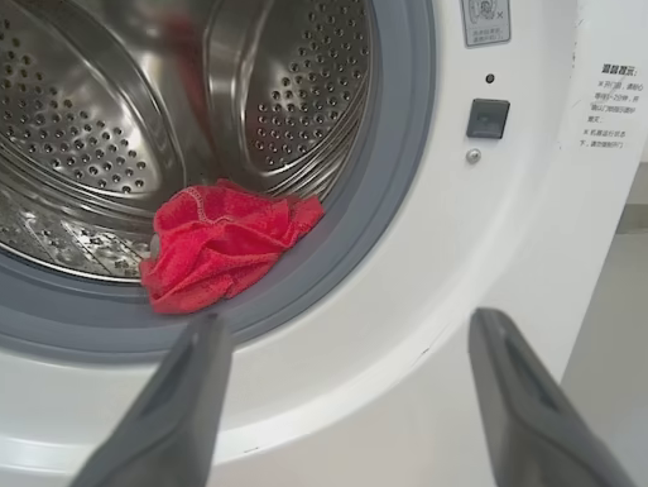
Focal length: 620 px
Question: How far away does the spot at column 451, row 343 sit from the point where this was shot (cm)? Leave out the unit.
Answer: 38.2

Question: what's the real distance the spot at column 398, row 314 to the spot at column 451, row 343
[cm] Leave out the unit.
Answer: 3.7

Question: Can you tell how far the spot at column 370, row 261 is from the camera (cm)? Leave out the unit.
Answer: 36.8

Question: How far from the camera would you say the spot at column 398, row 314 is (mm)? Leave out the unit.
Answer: 388

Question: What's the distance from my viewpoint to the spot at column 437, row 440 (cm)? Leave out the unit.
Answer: 42.9

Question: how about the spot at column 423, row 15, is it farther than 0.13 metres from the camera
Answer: yes

